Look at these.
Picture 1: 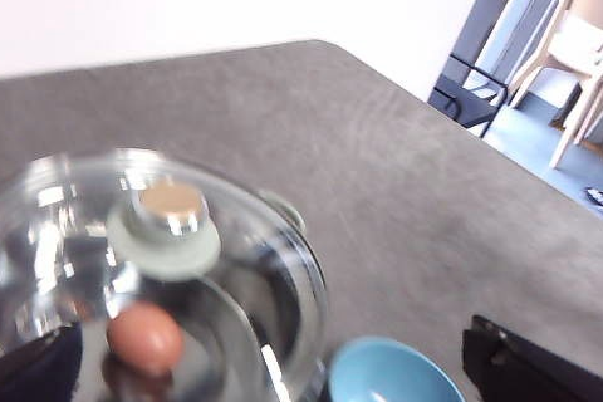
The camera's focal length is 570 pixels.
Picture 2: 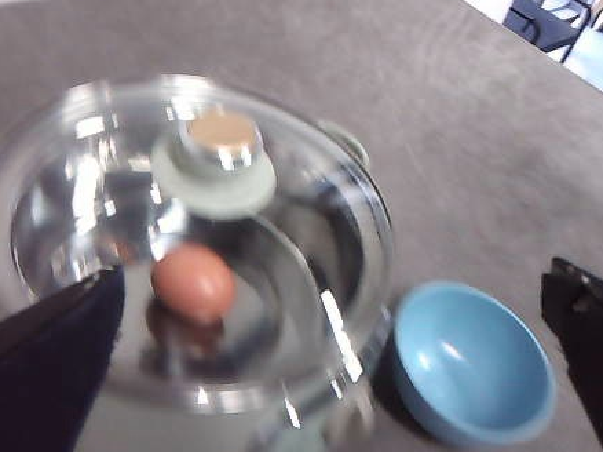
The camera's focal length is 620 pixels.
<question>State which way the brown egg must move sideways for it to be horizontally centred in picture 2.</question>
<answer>Right</answer>
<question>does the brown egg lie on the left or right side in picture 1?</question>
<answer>Left</answer>
